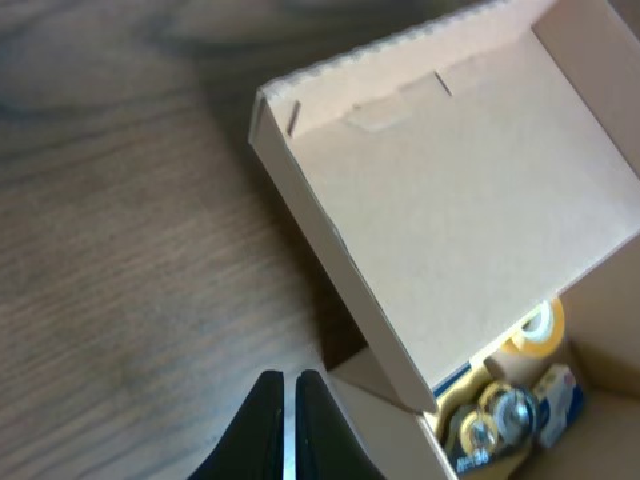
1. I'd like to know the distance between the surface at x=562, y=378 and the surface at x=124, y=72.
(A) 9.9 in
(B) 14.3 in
(B)
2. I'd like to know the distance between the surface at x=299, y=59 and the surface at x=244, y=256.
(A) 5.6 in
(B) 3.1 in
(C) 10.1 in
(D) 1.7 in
(A)
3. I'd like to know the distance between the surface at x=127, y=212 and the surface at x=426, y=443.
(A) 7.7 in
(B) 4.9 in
(A)
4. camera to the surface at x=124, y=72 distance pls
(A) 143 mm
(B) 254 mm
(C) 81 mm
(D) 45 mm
(B)
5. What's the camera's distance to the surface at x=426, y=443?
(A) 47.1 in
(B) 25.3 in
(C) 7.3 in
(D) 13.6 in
(C)
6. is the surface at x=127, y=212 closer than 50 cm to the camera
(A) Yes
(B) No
(A)
